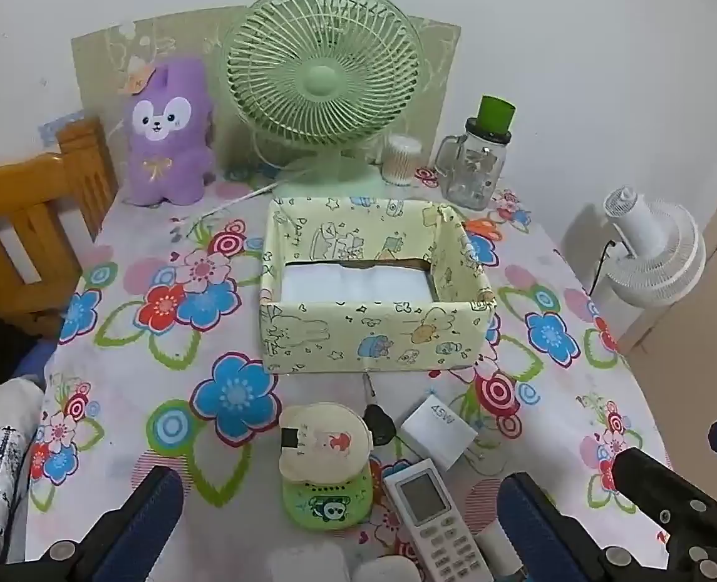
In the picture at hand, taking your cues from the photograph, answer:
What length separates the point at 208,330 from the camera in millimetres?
377

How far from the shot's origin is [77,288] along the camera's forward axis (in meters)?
0.397

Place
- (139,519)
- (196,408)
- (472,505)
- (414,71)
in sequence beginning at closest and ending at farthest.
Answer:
(139,519) → (472,505) → (196,408) → (414,71)

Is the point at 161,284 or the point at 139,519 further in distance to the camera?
the point at 161,284

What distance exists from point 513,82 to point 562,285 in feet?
1.263

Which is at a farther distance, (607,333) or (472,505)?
(607,333)

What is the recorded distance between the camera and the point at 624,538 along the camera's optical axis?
10.38 inches

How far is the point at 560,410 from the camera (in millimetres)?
365

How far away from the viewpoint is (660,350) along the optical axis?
1.121 m

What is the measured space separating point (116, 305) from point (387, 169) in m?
0.459

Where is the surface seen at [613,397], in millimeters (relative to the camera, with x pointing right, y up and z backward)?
(320, -115, -388)

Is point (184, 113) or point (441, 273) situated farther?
point (184, 113)

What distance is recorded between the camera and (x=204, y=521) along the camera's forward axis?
0.808 feet

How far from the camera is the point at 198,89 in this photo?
0.463 meters

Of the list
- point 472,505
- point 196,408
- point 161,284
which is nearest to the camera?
point 472,505

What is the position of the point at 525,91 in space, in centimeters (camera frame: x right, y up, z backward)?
(31.3, 39.0, -61.0)

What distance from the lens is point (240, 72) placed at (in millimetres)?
358

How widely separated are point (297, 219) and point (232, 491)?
0.887 feet

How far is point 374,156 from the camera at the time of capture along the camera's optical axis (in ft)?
2.173

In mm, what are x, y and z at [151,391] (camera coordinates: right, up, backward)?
(-198, -90, -320)

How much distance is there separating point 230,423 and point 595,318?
0.494 meters

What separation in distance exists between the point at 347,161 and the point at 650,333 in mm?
1305

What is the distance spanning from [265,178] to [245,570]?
54.8 cm
